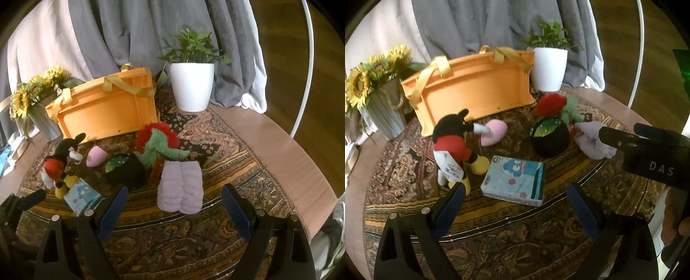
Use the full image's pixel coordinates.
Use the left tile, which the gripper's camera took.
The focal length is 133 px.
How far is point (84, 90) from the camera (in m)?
0.220
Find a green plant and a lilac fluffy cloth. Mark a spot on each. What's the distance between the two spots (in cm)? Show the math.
Green plant: at (191, 86), depth ≈ 34.2 cm
Lilac fluffy cloth: at (181, 187), depth ≈ 15.5 cm
Gap across the image ≈ 22.5 cm
Depth gap = 34.2 − 15.5 = 18.7 cm
Distance = √(gap across the image² + depth gap²) = √(22.5² + 18.7²) = 29.3 cm
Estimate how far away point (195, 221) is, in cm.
15.6
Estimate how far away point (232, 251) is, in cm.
11.6
